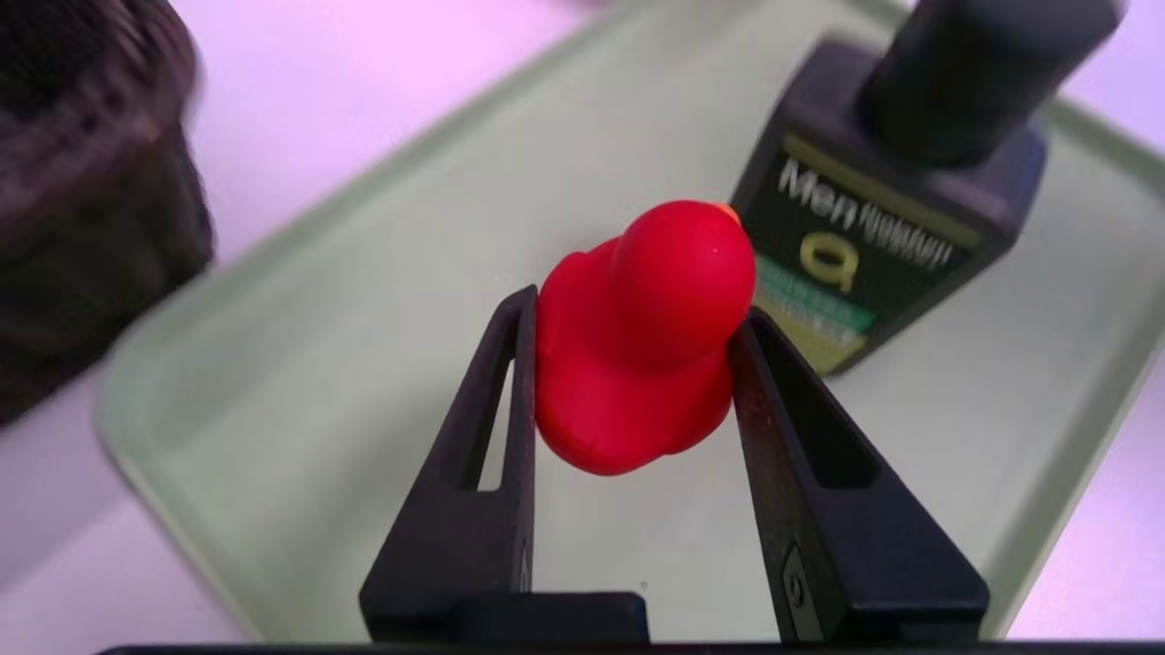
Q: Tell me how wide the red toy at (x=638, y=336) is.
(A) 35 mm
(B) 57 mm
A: A
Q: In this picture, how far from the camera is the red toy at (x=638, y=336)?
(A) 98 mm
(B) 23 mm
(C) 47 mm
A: A
